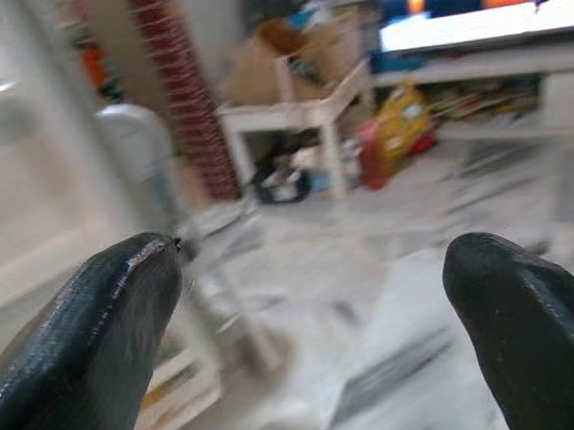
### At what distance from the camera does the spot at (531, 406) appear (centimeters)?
7.0

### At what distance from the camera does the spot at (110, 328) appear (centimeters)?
6.5

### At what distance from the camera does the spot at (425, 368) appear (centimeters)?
90.7

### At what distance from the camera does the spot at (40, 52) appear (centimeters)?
43.6

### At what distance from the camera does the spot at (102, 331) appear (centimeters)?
6.3

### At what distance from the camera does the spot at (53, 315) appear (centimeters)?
6.3

